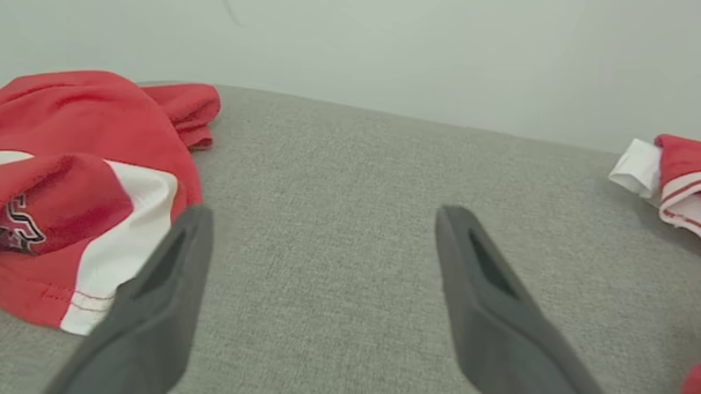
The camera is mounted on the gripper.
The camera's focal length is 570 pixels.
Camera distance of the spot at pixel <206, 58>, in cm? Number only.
60.5

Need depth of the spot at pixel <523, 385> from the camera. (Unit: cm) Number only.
7.0

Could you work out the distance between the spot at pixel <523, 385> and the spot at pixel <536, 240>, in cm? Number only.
23.9

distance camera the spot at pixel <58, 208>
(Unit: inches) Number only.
8.8

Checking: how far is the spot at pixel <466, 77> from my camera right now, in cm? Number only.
57.4

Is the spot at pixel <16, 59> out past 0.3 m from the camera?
Yep

